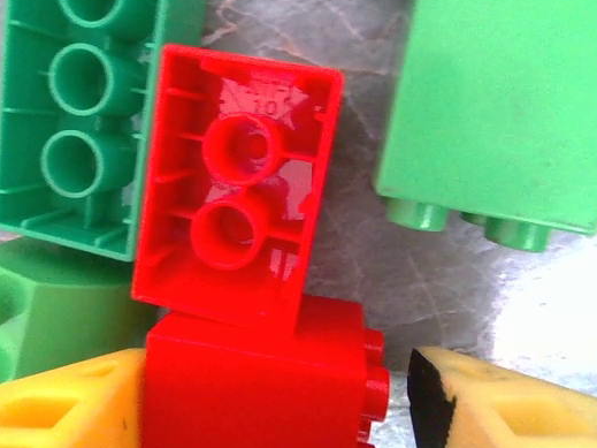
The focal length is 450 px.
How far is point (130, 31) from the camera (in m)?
0.088
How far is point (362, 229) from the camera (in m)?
0.101
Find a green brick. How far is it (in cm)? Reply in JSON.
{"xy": [517, 99], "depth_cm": 6.3}
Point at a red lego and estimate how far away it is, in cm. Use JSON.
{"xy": [243, 404], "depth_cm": 7.6}
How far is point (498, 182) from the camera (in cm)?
6.5
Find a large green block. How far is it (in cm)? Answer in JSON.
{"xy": [38, 306], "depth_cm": 8.6}
